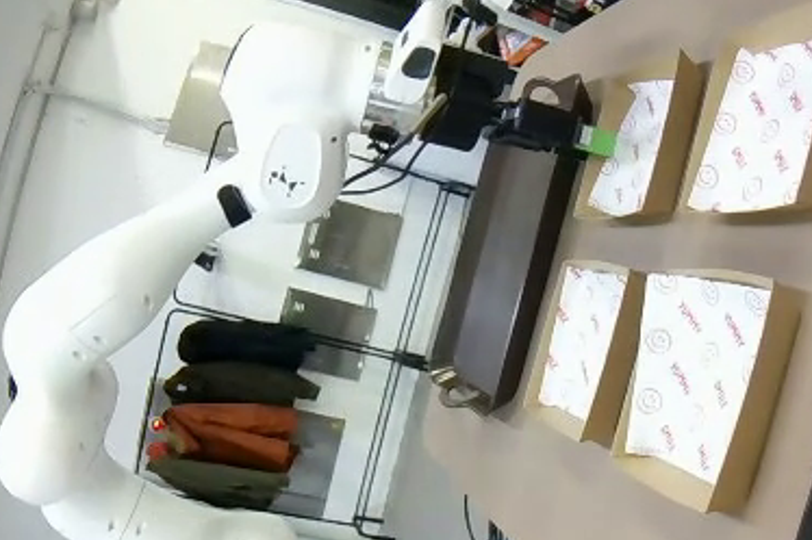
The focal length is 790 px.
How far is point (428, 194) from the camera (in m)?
4.207
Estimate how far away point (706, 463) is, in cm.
49.1
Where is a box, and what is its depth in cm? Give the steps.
Location: (676, 356)
Endpoints: (680, 502), (728, 271)
Size in the image = sqrt((728 - 680)^2 + (502 - 271)^2) = 236 px
Actual size ≈ 15.5 cm
Distance = focal length * actual size / size in the image = 790 * 15.5 / 236 = 51.9 cm
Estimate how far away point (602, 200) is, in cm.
71.9
